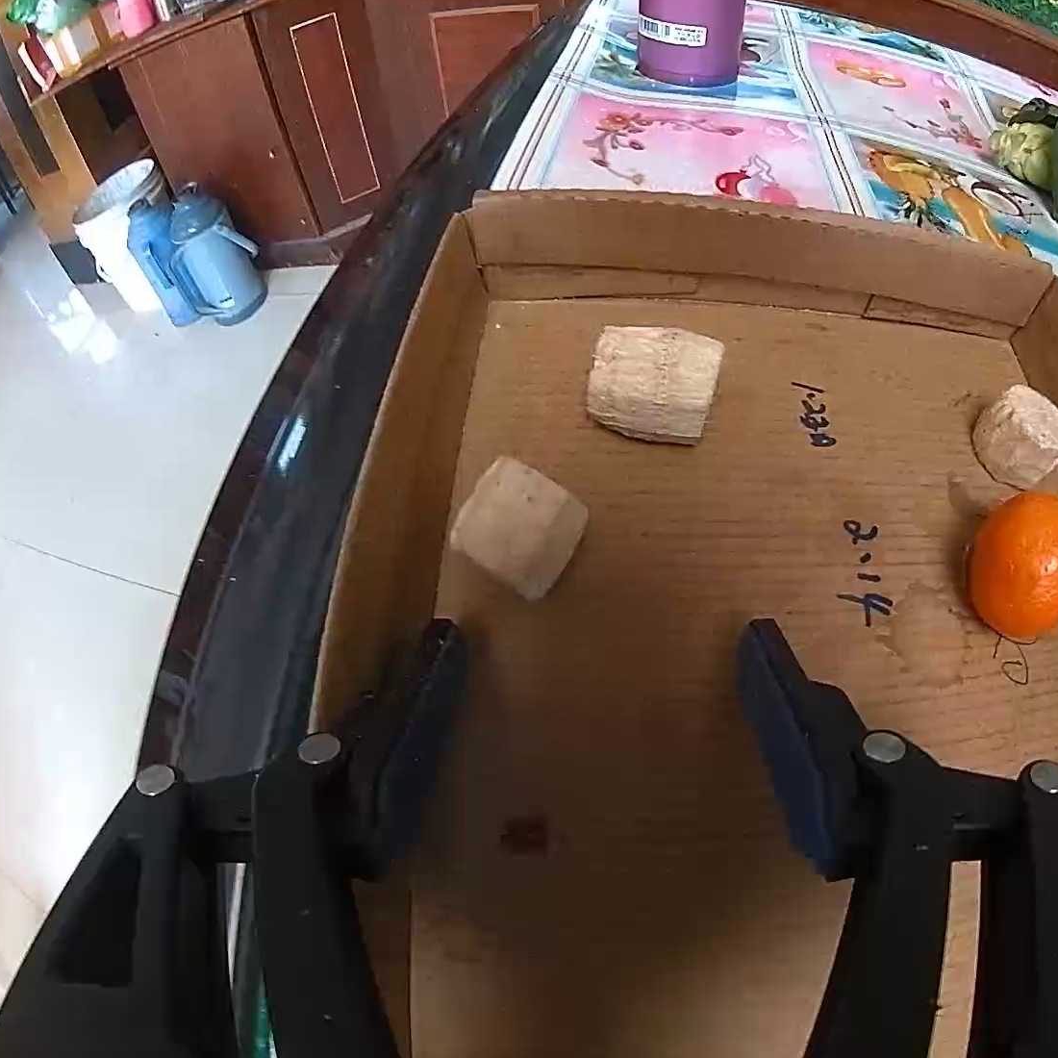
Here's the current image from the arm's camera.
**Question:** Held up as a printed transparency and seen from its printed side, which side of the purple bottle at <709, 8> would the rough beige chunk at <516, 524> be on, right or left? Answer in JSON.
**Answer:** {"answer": "left"}

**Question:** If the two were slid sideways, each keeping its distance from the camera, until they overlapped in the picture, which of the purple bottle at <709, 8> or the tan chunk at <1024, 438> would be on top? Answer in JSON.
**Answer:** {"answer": "the tan chunk"}

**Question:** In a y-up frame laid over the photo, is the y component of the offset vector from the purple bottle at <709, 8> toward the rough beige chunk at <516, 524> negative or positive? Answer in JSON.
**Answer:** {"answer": "negative"}

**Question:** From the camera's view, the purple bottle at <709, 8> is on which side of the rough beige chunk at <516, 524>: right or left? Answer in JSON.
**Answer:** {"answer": "right"}

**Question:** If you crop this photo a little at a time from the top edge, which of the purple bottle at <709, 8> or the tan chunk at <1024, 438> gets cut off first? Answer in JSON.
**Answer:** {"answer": "the purple bottle"}

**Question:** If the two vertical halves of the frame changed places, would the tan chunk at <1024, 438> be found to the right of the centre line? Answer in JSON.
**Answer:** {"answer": "no"}

